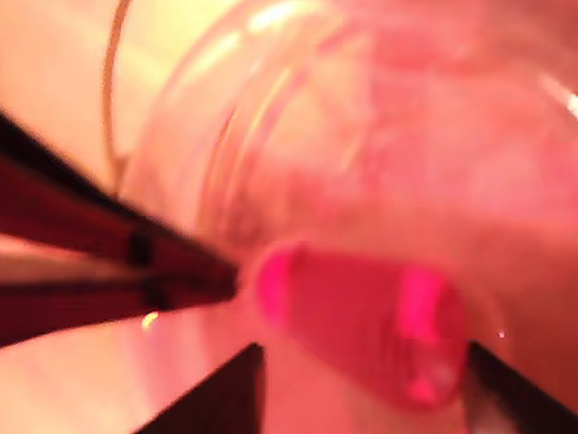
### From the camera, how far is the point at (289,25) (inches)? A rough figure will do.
8 in

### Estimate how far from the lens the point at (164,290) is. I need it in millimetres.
157 mm

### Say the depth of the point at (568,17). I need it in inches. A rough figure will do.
6 in

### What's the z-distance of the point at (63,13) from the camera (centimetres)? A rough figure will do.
27 cm

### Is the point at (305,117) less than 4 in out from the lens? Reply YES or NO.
NO

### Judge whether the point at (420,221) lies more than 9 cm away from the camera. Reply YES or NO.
YES

